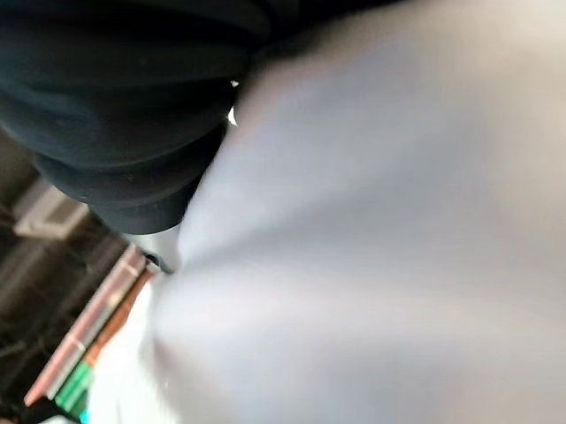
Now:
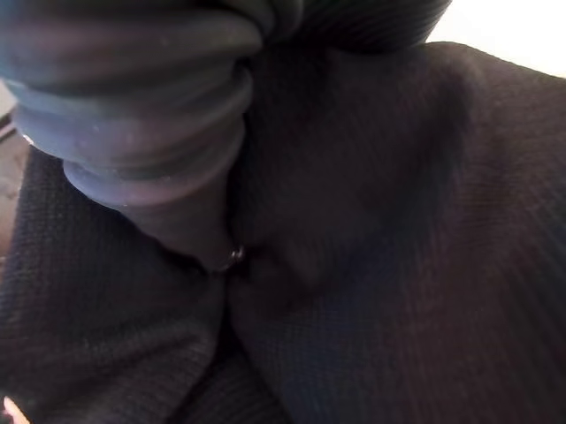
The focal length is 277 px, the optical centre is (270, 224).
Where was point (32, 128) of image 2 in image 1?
moved
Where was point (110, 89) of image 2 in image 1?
on the gripper
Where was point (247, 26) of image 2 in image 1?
on the gripper
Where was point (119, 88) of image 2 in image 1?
on the gripper
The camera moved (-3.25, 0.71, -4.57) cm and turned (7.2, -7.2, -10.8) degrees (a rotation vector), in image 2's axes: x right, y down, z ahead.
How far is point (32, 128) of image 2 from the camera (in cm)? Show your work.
In image 1: it moved, so can't triangulate
Depth by eye ~ 5.0 cm
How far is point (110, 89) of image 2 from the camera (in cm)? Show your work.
In image 1: it moves with the camera, so can't triangulate
Depth by eye ~ 4.5 cm
